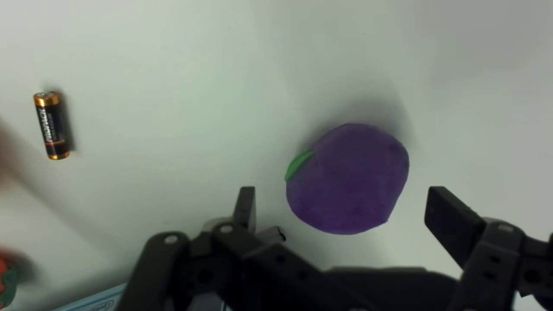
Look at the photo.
Rejecting the object shown lower in the frame, which of the purple plushy at (344, 186) or the battery at (46, 98) would be chosen?
A: the battery
B: the purple plushy

A

In Hebrew reading order, which of the battery at (46, 98) or the purple plushy at (344, 186) would be read last?
A: the purple plushy
B: the battery

B

In standard pixel coordinates, does the battery at (46, 98) have a smaller x-coordinate than the purple plushy at (344, 186)?
A: yes
B: no

A

